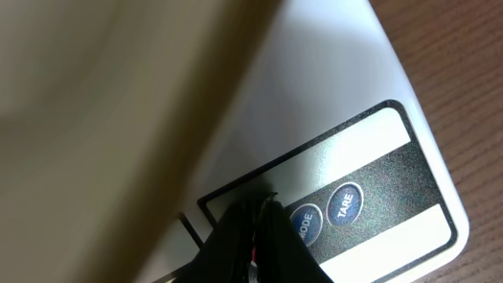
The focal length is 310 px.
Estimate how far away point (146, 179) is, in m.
0.093
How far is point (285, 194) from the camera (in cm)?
9.4
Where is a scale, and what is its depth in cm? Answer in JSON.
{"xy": [325, 140], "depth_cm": 9.2}
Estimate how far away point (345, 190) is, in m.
0.095
